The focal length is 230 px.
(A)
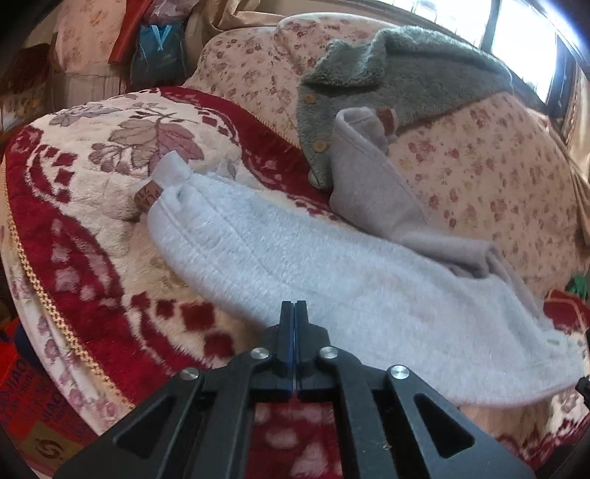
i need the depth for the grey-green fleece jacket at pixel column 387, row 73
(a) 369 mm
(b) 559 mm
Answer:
(a)
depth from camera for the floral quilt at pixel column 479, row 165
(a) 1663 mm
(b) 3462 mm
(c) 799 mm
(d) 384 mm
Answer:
(d)
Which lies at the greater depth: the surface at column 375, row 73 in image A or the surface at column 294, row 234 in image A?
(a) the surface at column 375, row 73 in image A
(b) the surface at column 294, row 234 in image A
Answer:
(a)
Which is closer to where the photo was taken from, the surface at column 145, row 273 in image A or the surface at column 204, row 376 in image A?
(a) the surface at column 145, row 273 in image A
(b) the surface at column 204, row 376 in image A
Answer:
(b)
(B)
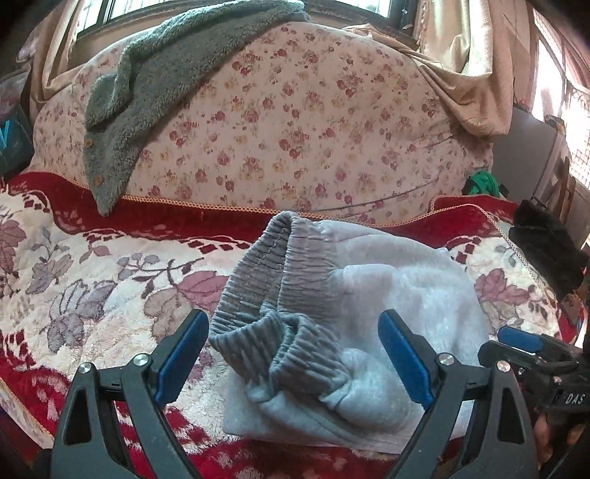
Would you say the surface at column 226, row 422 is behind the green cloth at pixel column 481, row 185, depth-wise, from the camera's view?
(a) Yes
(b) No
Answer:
(b)
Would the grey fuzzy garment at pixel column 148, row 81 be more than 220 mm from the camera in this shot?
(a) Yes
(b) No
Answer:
(a)
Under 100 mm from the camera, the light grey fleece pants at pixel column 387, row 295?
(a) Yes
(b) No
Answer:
(b)
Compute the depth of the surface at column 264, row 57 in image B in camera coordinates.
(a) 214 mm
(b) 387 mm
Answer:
(b)
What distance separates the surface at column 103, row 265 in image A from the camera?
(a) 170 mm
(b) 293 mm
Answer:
(a)
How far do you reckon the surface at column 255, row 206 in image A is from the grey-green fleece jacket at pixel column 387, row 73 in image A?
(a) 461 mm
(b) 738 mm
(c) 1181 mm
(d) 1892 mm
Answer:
(a)
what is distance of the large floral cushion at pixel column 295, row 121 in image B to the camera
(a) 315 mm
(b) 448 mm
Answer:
(b)
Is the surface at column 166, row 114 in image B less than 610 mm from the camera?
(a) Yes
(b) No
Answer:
(a)
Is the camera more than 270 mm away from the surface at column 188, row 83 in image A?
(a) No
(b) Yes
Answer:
(b)
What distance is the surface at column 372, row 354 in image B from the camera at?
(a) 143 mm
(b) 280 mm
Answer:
(a)
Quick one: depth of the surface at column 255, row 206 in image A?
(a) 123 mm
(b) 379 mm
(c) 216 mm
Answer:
(c)
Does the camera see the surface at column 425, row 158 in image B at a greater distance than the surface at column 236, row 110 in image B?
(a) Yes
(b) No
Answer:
(a)
